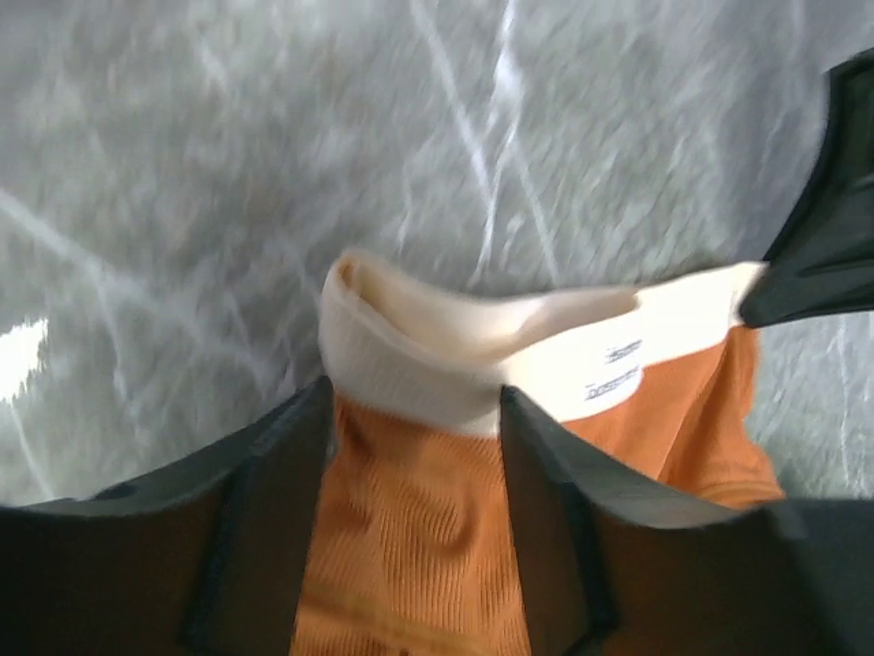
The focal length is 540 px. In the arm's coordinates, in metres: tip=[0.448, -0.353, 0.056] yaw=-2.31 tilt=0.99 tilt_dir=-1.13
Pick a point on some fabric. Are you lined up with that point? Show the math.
Fabric: pixel (414, 399)
Where the gripper would land if lowered straight down: (382, 388)
Offset right in the image ≈ 0.010 m
Offset up in the image ≈ -0.004 m
Image right, in the arm's axes = (cos(yaw), sin(yaw)) = (cos(-2.31), sin(-2.31)) = (-0.674, -0.739)
Image up, in the arm's axes = (-sin(yaw), cos(yaw)) = (0.739, -0.674)
Move = offset right × image right + offset up × image up = 0.010 × (-0.674, -0.739) + (-0.004) × (0.739, -0.674) = (-0.010, -0.005) m
Target = tip + move = (0.448, -0.353) + (-0.010, -0.005) = (0.438, -0.358) m
Distance to move = √((-0.010)² + (-0.005)²) = 0.011 m
Lined up (within 0.02 m)? 0.011 < 0.02, so yes
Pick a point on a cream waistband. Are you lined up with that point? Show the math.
Cream waistband: pixel (417, 351)
Where the gripper would land if lowered straight down: (382, 388)
Offset right in the image ≈ 0.008 m
Offset up in the image ≈ 0.011 m
Image right, in the arm's axes = (cos(yaw), sin(yaw)) = (cos(-2.31), sin(-2.31)) = (-0.674, -0.739)
Image up, in the arm's axes = (-sin(yaw), cos(yaw)) = (0.739, -0.674)
Move = offset right × image right + offset up × image up = 0.008 × (-0.674, -0.739) + 0.011 × (0.739, -0.674) = (0.003, -0.013) m
Target = tip + move = (0.448, -0.353) + (0.003, -0.013) = (0.451, -0.366) m
Distance to move = √(0.003² + (-0.013)²) = 0.013 m
Lined up (within 0.02 m)? 0.013 < 0.02, so yes
